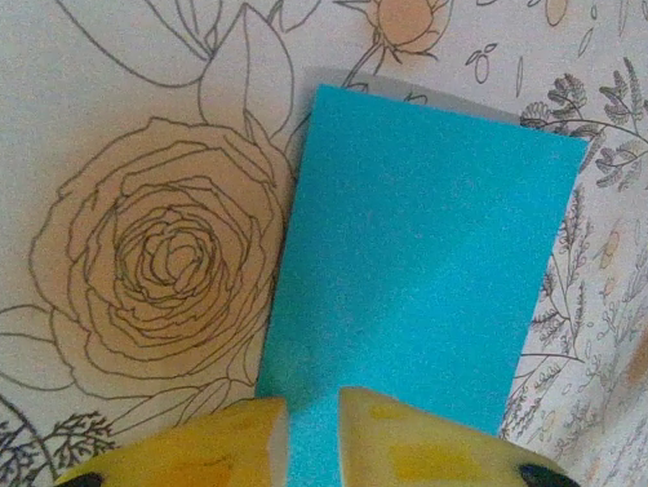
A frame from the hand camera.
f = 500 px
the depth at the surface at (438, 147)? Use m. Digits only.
0.085
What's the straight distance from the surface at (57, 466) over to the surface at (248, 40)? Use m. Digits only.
0.064
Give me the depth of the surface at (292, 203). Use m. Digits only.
0.080
